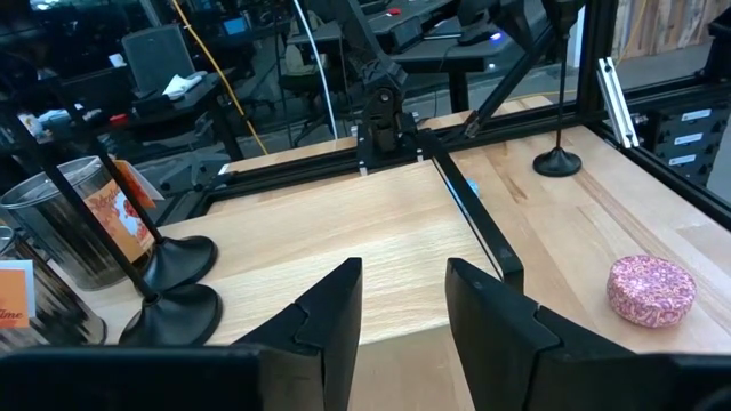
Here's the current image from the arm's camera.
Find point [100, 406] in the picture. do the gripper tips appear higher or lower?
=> In the picture, the gripper tips appear higher than point [100, 406].
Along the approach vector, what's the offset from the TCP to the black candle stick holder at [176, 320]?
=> I'd say 4.1 inches.
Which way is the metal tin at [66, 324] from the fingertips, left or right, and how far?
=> Maybe 8.0 inches left.
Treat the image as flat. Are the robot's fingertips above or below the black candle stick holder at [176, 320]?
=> The robot's fingertips appear above the black candle stick holder at [176, 320] in the image.
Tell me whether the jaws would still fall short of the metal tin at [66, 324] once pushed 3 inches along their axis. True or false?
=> True
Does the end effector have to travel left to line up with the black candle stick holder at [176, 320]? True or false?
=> True
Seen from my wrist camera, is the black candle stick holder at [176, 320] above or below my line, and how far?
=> Just 3.7 inches down.
